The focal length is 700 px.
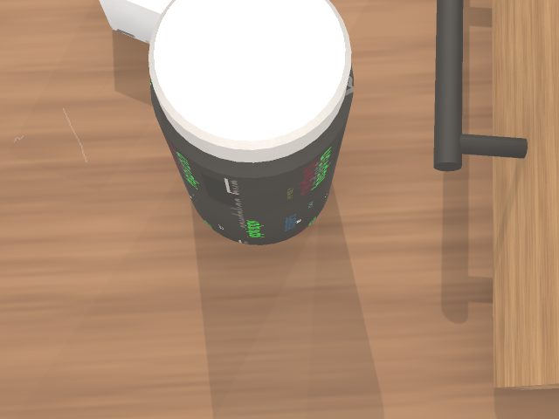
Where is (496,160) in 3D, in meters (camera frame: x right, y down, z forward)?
(0.097, -0.022, 0.313)

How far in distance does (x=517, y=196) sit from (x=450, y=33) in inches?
2.80

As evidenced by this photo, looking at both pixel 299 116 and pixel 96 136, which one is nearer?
pixel 299 116

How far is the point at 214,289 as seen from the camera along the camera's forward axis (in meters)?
0.312

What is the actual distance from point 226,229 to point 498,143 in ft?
0.375

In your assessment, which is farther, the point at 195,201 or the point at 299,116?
the point at 195,201

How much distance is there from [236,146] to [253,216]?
6.7cm

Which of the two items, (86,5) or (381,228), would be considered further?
(86,5)

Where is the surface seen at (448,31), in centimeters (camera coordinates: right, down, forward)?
(6.8, -7.2, 28.4)

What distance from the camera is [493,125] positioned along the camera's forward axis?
1.053 ft

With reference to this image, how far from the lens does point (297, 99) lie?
0.203 m

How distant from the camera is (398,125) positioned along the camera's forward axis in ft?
1.093

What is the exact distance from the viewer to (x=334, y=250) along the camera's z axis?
12.48 inches

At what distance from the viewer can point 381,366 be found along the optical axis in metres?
0.303

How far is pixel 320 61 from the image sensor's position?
206mm

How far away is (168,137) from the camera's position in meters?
0.221

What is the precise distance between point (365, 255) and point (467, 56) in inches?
4.43
